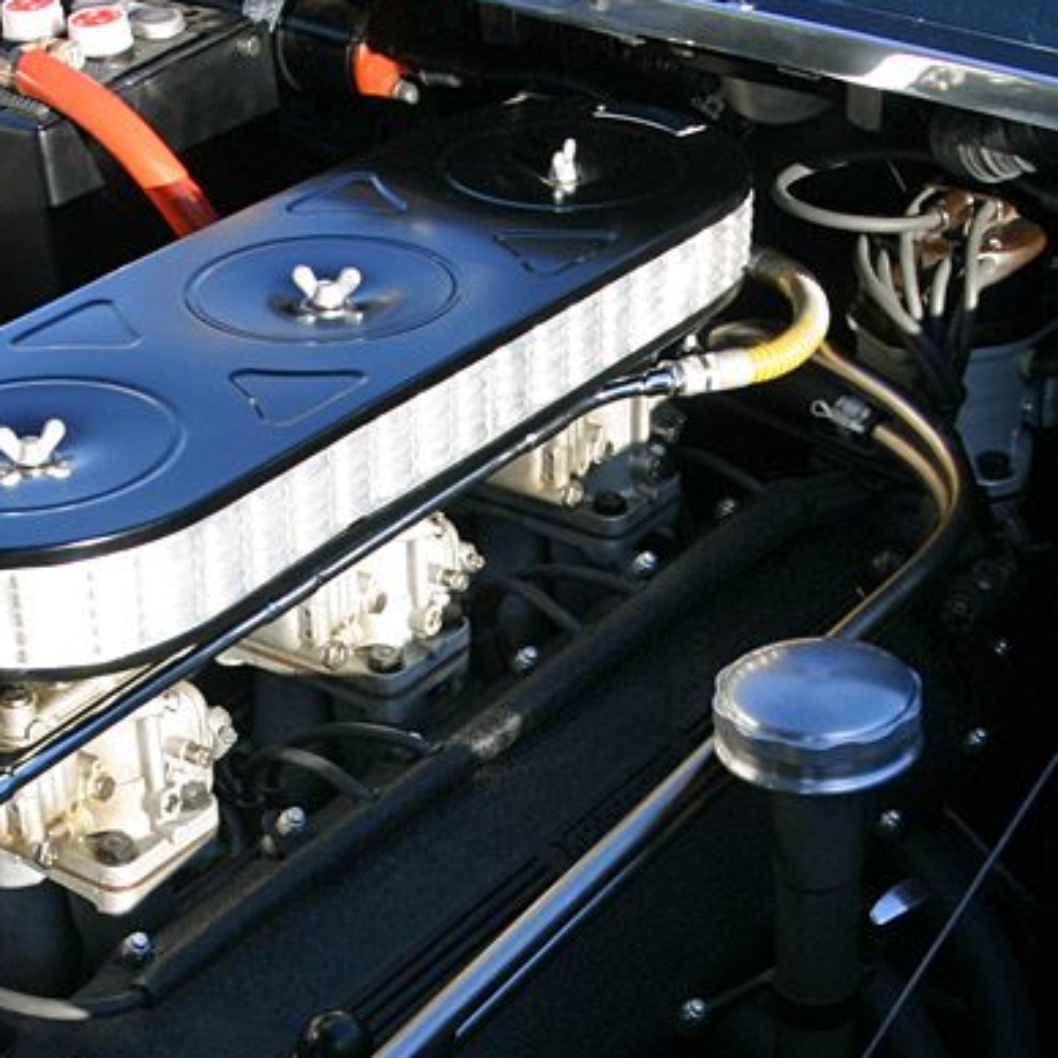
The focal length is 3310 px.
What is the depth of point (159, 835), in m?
1.297
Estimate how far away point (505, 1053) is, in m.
1.274
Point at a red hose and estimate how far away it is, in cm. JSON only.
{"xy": [118, 137], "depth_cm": 147.4}
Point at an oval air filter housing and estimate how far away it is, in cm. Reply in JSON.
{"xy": [257, 391], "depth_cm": 125.8}
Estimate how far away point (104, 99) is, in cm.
147.7
